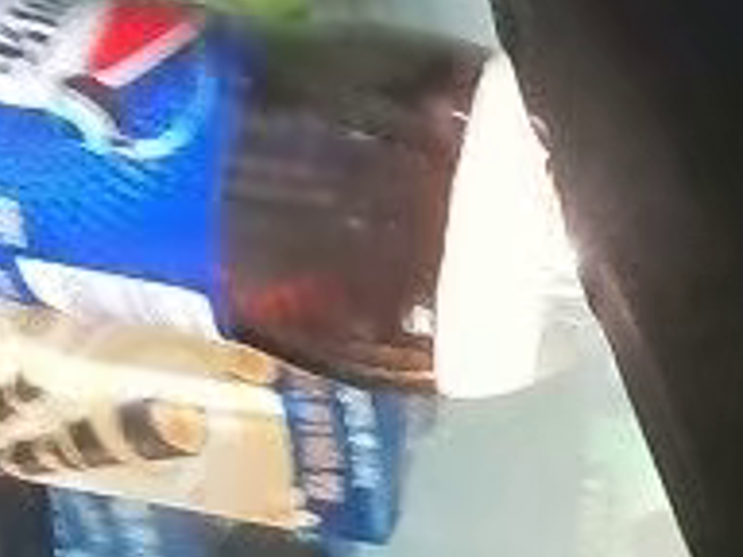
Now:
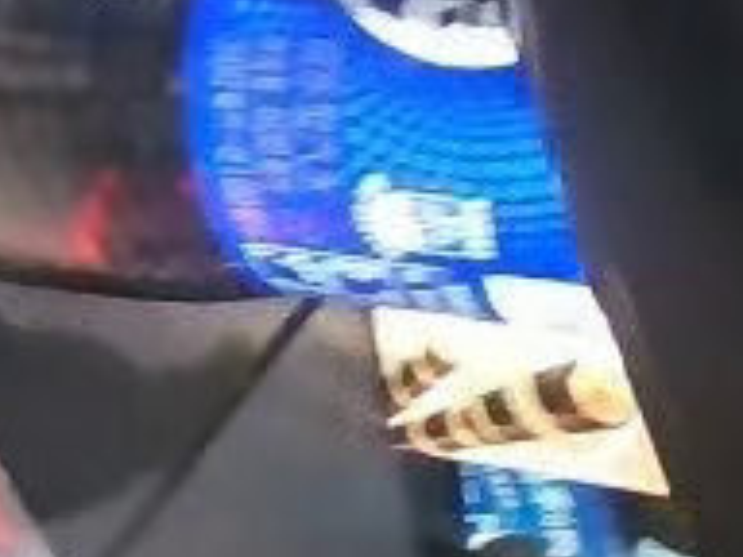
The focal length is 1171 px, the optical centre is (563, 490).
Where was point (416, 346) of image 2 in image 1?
[7, 372]
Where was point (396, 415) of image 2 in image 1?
out of view
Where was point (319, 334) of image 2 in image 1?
out of view
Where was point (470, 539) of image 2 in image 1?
out of view
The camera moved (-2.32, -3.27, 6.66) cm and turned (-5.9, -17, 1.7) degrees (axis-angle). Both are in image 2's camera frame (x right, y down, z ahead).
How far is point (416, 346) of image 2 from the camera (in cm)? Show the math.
In image 1: (7, 372)
Lens distortion: small
With the camera's turn undone = (7, 372) rotated by (5.9, 17, -1.7) degrees = (381, 274)
Disparity in y = 274 - 346 = -72 px
Pixels from centre = 274 - 490 = -216 px
Depth = (focal length × move down - pixels from centre × move ahead) / disparity = (1171 × (-3.27) - (-216) × 6.66) / (-72) = (-3829.17 - (-1438.56)) / (-72) = -2390.61 / (-72) = 33.2 cm
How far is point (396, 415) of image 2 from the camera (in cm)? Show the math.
In image 1: out of view, so can't triangulate
Depth ≈ 35.8 cm
